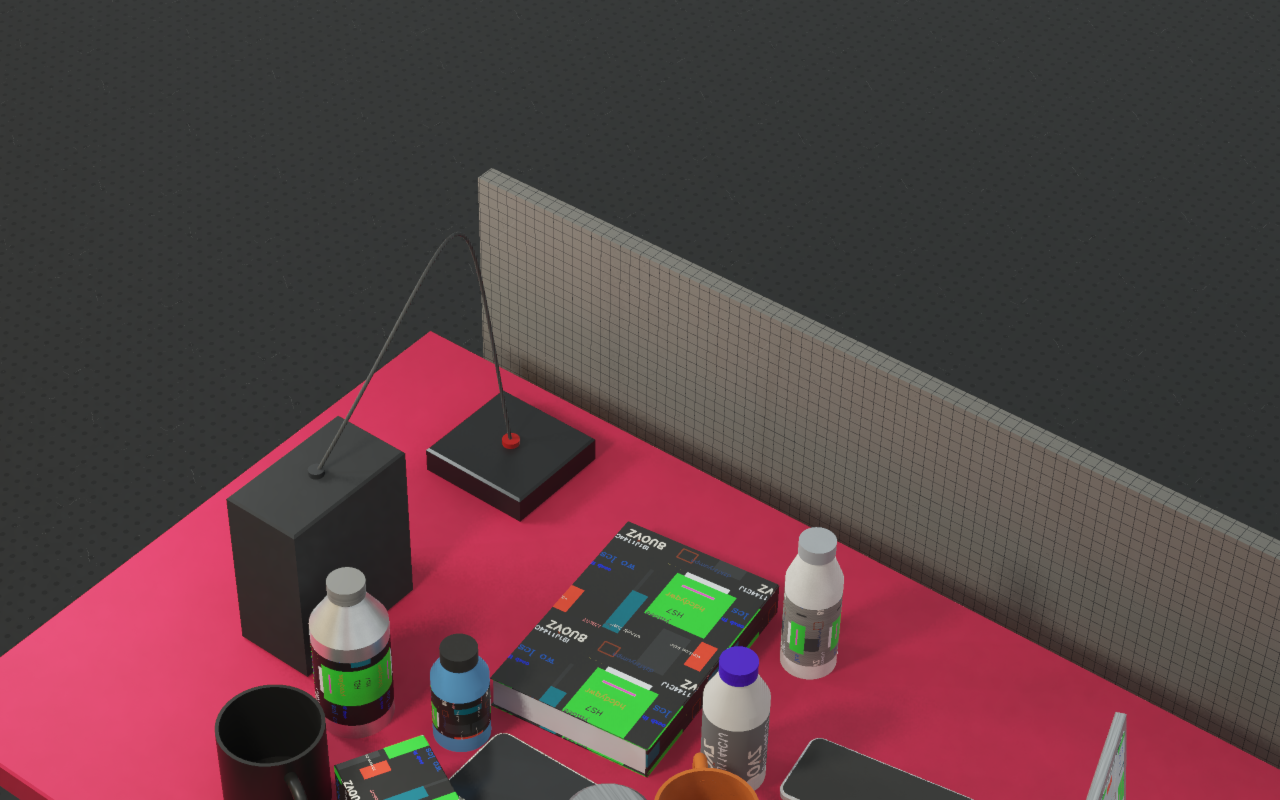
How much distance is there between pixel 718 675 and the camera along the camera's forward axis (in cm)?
199.5

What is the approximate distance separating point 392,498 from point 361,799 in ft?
0.89

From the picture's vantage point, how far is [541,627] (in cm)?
213.5

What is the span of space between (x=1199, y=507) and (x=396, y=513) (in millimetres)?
649

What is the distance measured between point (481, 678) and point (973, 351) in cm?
168.9

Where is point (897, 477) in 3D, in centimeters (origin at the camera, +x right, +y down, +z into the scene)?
(22.6, 6.8, 230.8)

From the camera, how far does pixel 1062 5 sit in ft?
14.02

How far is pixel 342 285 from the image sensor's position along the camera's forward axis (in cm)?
368.9

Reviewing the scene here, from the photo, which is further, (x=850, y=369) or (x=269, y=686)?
(x=850, y=369)

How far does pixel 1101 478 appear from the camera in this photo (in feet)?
7.07

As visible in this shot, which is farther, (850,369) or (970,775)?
(850,369)

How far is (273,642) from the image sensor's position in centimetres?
213.6

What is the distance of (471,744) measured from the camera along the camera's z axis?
207.1cm

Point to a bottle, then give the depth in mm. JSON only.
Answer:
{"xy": [812, 607], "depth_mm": 2086}

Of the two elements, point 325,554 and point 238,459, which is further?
point 238,459

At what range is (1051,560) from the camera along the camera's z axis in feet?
7.35

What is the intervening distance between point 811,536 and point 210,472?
148.6 cm

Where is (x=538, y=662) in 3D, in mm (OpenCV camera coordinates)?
(-81, 210, 2106)
